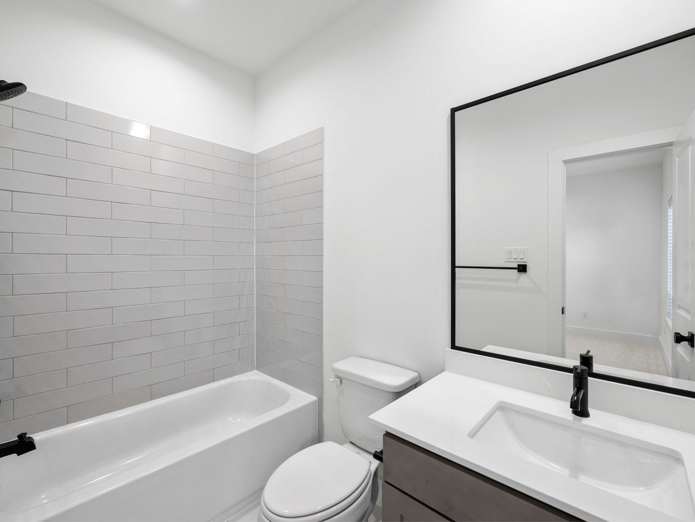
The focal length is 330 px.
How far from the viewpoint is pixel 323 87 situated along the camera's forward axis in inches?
80.7

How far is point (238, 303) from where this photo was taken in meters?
2.47

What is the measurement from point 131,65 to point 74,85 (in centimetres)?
35

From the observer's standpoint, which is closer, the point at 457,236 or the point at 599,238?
the point at 599,238

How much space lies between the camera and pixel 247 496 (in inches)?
68.1

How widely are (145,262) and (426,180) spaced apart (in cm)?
172

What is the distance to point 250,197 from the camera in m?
2.55

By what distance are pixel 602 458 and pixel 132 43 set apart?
116 inches

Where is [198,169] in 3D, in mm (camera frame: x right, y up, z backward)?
(-1021, 627, -2239)

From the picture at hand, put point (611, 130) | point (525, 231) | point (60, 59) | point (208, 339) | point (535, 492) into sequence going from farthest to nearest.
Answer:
point (208, 339), point (60, 59), point (525, 231), point (611, 130), point (535, 492)

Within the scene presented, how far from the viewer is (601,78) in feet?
3.63

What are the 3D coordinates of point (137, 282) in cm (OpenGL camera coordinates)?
(-127, -13, -198)

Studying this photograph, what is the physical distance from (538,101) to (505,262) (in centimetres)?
62

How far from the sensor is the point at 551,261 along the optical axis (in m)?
1.25

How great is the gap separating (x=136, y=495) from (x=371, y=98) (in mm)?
2153

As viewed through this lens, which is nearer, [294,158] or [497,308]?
[497,308]

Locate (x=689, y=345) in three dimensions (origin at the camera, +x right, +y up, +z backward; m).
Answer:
(1.02, -0.25, -0.98)

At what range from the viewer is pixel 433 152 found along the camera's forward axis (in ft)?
5.07

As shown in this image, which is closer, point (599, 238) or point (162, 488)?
point (599, 238)

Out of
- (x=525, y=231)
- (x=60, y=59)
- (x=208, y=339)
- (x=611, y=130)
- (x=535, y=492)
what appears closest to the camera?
(x=535, y=492)

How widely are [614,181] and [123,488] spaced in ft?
7.06

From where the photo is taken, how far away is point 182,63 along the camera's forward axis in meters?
2.18

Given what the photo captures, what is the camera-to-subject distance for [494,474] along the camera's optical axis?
791mm
